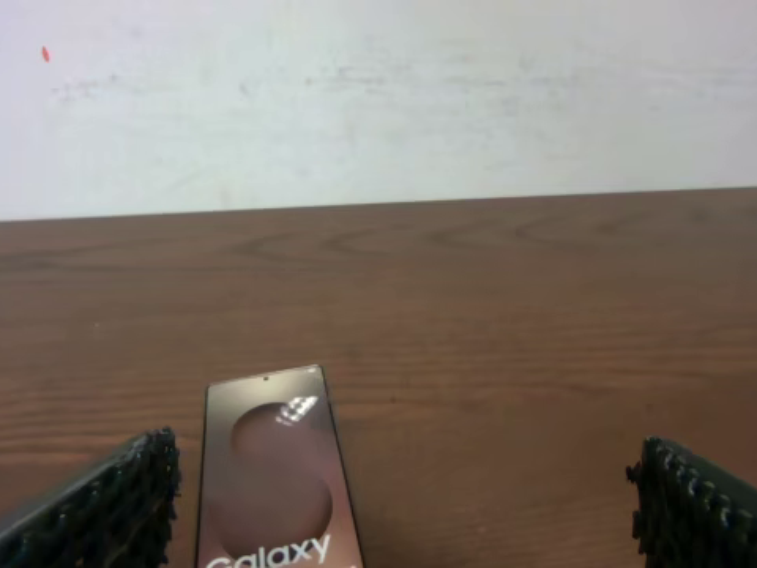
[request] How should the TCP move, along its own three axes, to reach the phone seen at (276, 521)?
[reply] left by 0.072 m, down by 0.150 m, forward by 0.109 m
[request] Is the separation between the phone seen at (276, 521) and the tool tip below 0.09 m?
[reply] no
